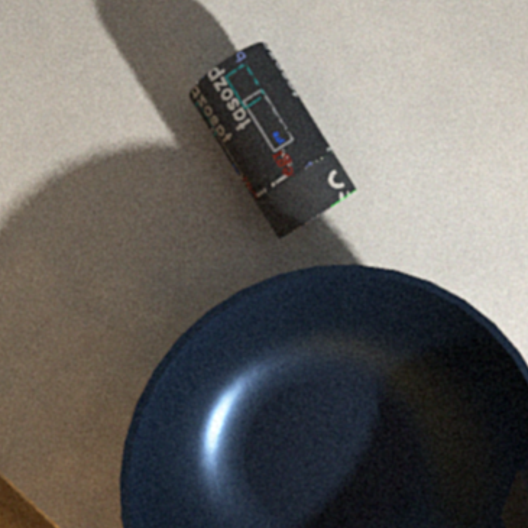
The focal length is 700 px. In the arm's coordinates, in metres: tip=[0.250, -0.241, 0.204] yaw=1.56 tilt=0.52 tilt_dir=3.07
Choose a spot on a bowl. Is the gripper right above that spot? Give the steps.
Bowl: pixel (334, 483)
Going straight down, the gripper lands at: (193, 366)
Gap right in the image ≈ 0.057 m
Gap up in the image ≈ -0.047 m
Image right, in the arm's axes = (cos(yaw), sin(yaw)) = (cos(1.56), sin(1.56)) = (0.011, 1.000)
Image up, in the arm's axes = (-sin(yaw), cos(yaw)) = (-1.000, 0.011)
Move = gap right × image right + gap up × image up = 0.057 × (0.011, 1.000) + (-0.047) × (-1.000, 0.011) = (0.048, 0.056) m
Goal = tip + move = (0.250, -0.241) + (0.048, 0.056) = (0.298, -0.185) m
Distance to move = √(0.048² + 0.056²) = 0.074 m
Lined up (within 0.02 m)? 0.074 ≥ 0.02, so no
